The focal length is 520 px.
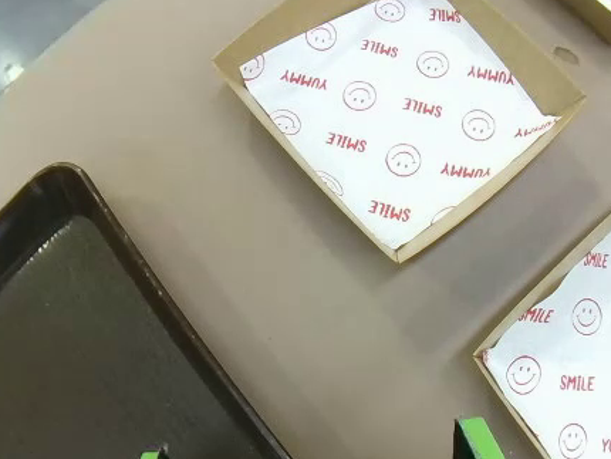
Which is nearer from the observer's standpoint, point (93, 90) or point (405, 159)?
point (405, 159)

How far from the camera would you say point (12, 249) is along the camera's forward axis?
10.79 inches

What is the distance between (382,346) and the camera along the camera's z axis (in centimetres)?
23.8

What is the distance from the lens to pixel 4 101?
1.017ft

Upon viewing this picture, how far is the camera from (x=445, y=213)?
0.247 m

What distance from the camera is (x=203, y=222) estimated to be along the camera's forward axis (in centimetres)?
26.5

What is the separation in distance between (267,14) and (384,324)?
17.3cm

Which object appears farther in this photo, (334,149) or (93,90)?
(93,90)

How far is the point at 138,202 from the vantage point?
27.3 centimetres

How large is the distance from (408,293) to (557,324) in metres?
0.077

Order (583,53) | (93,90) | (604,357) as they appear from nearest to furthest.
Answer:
(604,357) < (583,53) < (93,90)

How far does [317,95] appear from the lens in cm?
27.0

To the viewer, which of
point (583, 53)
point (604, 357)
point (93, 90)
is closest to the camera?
point (604, 357)

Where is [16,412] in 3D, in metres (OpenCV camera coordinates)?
(-0.167, 0.102, 0.250)

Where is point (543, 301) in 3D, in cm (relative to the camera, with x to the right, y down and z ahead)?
(11.7, 3.4, 23.3)

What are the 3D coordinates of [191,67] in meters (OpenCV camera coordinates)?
(-0.067, -0.097, 0.291)

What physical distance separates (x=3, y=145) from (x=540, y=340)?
1.119ft

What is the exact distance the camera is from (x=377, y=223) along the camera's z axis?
0.248m

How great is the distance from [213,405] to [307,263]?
0.274ft

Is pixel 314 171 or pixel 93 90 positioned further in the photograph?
pixel 93 90

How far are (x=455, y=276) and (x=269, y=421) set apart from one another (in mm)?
114

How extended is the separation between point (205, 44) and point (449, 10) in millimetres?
145

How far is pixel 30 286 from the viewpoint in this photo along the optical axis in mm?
268
